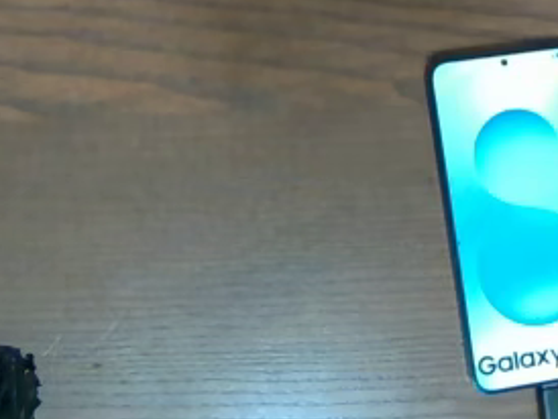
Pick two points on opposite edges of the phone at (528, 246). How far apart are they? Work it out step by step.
Real size ≈ 15.9 cm
Endpoints: (499, 47), (549, 381)
Size in pixels = √((549 − 499)² + (381 − 47)²) = 338 px
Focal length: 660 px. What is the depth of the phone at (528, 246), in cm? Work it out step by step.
Depth = focal length × real size / size in pixels = 660 × 15.9 / 338 = 31.0 cm
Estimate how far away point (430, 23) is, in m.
0.320
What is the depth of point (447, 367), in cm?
31.1
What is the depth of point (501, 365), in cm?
30.6
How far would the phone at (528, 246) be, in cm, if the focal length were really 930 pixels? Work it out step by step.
Depth = focal length × real size / size in pixels = 930 × 15.9 / 338 = 43.7 cm
